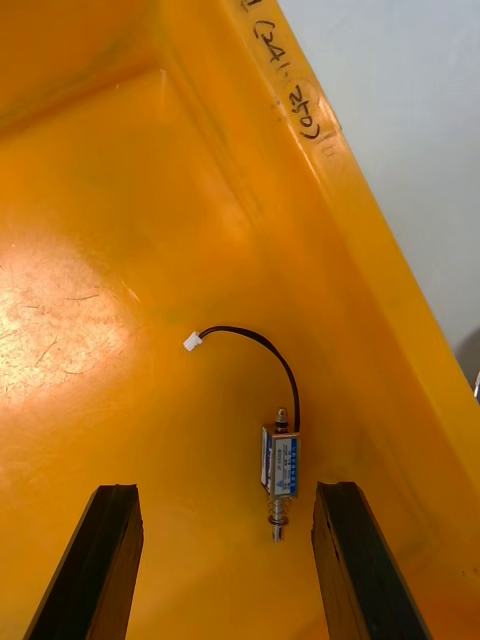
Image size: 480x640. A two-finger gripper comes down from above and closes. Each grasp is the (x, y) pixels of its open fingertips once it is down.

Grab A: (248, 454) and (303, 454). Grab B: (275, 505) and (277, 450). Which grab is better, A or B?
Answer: A

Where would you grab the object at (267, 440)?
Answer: [[239, 474], [311, 469]]

